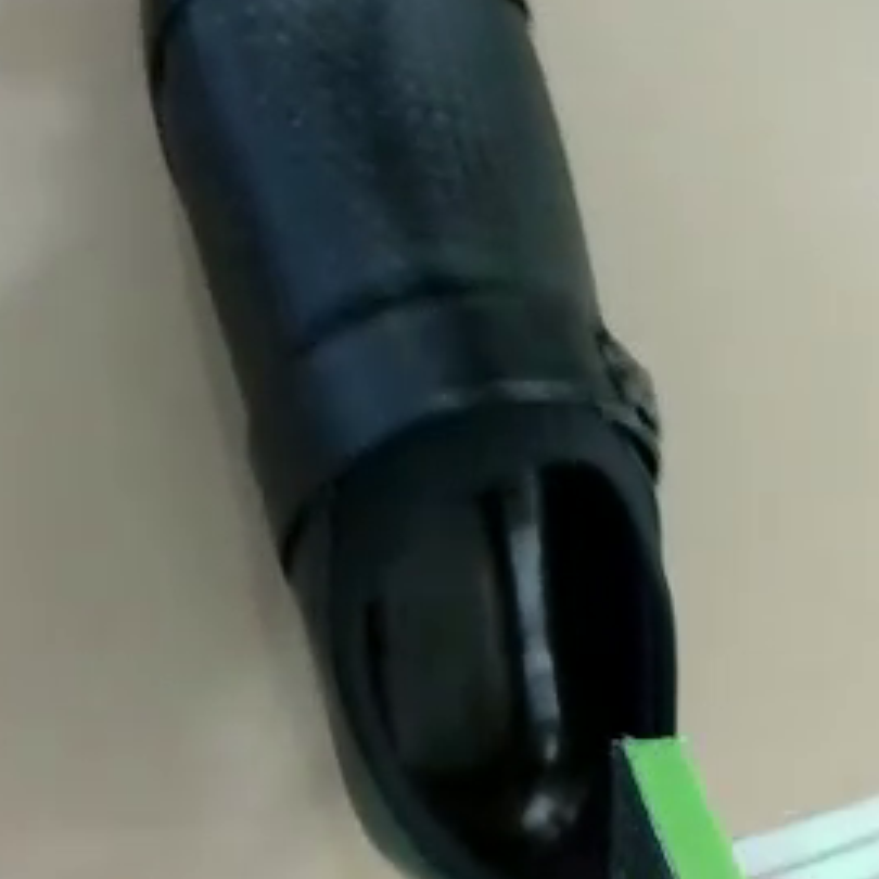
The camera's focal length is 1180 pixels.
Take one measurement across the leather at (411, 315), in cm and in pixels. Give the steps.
True size ≈ 7.2 cm
Endpoints: (234, 368), (587, 263)
Size in pixels = √((587 - 234)² + (368 - 263)²) = 368 px
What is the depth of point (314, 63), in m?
0.22
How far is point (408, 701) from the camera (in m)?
0.21
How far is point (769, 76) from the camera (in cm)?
28.5
